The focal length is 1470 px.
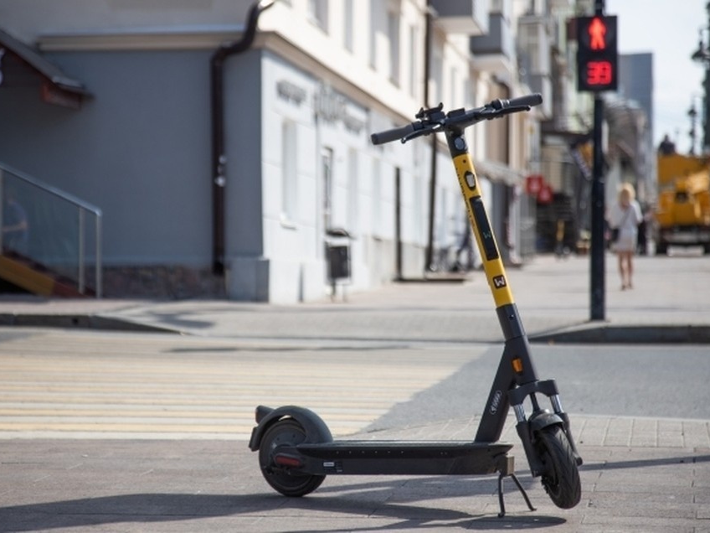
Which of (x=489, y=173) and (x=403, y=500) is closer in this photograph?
(x=403, y=500)

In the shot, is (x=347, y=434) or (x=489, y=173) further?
(x=489, y=173)

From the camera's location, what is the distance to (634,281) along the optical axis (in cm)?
2893

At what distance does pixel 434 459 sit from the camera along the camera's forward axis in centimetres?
602

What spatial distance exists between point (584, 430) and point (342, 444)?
9.04 feet

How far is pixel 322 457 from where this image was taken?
6277 millimetres

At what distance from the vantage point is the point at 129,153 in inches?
846

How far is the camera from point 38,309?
17614 mm

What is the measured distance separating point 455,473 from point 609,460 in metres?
1.79

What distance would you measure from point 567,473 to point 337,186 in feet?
70.6

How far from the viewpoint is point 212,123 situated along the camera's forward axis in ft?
69.4

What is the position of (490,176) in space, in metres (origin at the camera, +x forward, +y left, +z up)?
(45.78, -4.21, 2.80)

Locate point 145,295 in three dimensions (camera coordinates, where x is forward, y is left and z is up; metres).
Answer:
(21.21, 3.03, -0.42)

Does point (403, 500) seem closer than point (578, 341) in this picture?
Yes

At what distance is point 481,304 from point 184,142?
4938mm

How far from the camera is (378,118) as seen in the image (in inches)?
1208

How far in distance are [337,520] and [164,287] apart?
15.7 metres

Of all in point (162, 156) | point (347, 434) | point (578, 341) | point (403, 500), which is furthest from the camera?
point (162, 156)

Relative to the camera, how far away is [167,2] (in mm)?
21294

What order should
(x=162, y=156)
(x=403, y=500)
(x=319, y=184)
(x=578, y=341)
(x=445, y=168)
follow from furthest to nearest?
(x=445, y=168) > (x=319, y=184) > (x=162, y=156) > (x=578, y=341) > (x=403, y=500)

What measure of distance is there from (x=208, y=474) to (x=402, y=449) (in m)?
1.36

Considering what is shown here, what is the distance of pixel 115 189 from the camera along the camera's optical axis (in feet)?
70.5

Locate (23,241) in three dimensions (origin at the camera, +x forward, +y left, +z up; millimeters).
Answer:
(20031, 4521, 337)
